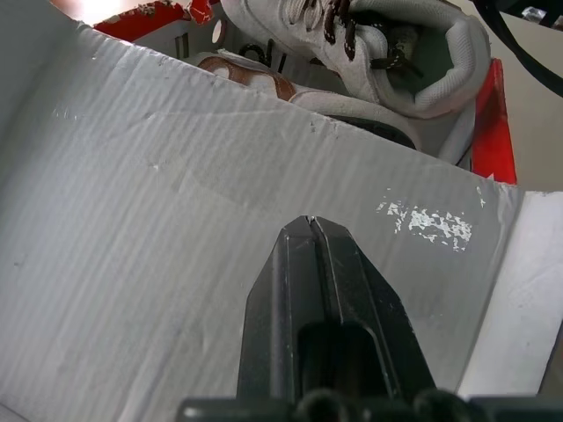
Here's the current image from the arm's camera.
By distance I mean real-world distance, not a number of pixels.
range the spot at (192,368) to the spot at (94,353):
3 centimetres
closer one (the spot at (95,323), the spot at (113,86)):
The spot at (95,323)
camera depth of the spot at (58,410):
11 centimetres
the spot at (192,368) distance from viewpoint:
11 centimetres
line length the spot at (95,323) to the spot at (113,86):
9 centimetres
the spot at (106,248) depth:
12 centimetres
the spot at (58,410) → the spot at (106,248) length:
5 centimetres
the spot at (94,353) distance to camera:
11 centimetres
